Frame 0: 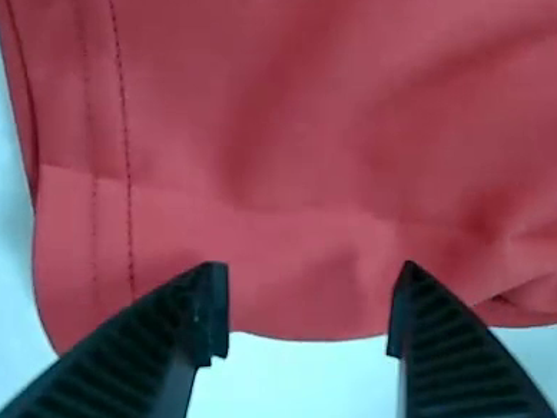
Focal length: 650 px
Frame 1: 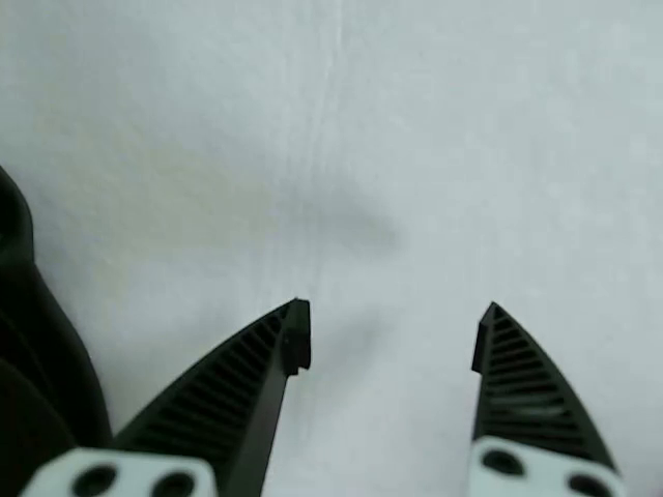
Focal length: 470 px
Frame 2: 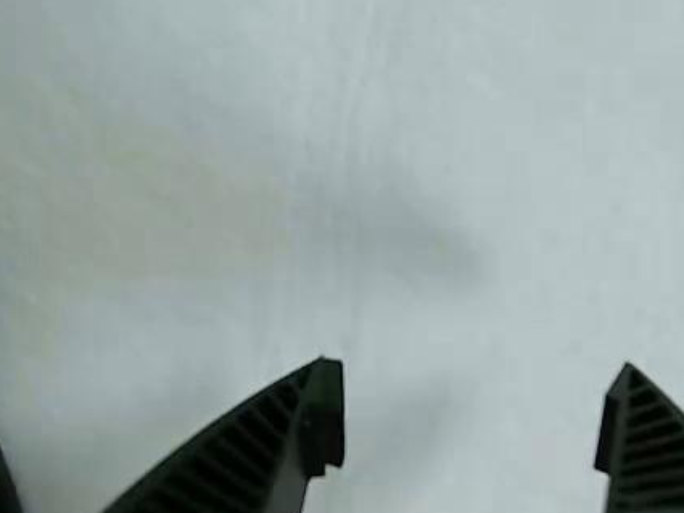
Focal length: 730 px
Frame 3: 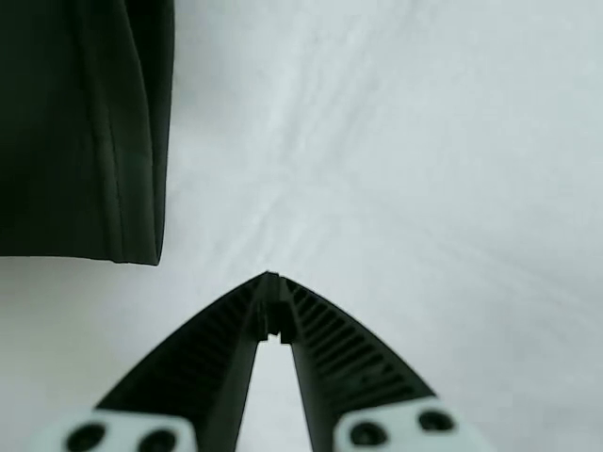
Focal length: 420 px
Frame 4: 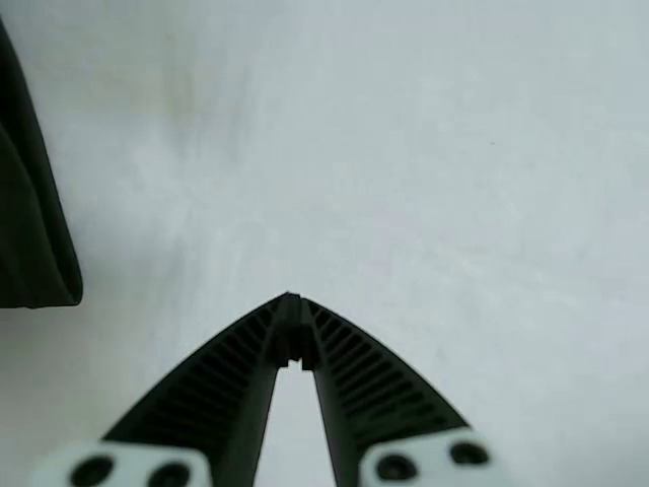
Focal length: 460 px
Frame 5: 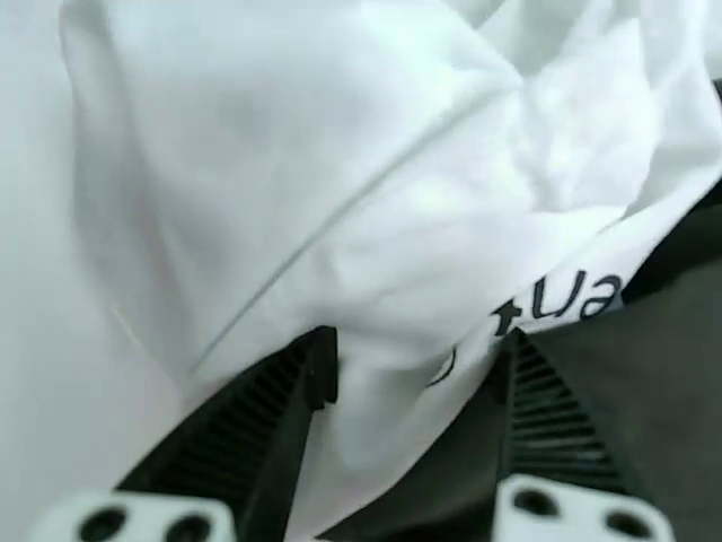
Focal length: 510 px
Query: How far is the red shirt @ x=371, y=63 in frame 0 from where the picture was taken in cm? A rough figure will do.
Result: roughly 14 centimeters
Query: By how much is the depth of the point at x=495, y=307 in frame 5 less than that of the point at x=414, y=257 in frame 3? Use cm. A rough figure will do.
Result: 5 centimeters
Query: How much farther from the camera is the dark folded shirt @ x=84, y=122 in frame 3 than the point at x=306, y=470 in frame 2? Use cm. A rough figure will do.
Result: 3 centimeters
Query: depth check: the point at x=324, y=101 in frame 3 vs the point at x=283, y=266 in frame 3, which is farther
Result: the point at x=283, y=266 in frame 3
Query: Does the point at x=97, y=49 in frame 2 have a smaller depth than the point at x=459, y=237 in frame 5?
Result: no
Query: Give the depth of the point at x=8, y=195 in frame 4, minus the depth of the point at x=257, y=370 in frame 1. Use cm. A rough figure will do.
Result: 5 centimeters
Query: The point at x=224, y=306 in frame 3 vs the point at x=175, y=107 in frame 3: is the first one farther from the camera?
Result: no
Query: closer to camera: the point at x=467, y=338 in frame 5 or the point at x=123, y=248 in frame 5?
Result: the point at x=467, y=338 in frame 5
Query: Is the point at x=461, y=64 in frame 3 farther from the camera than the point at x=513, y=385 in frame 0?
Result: yes
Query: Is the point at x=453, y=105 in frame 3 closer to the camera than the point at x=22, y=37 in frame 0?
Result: no
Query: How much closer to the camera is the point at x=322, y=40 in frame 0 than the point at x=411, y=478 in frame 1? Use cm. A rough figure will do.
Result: 3 centimeters
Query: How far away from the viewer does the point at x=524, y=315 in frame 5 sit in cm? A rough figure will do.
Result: roughly 14 centimeters
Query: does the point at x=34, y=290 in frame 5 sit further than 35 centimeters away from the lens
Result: no
